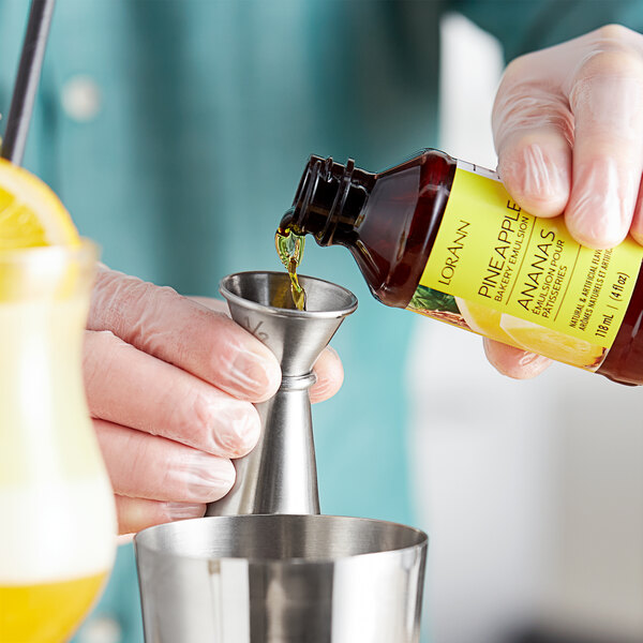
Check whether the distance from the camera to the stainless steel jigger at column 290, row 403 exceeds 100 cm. Nope
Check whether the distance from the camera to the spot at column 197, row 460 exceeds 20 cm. Yep
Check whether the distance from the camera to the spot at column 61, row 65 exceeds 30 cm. Yep
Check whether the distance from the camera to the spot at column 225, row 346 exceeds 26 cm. Yep
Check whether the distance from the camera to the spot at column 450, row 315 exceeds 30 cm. Yep
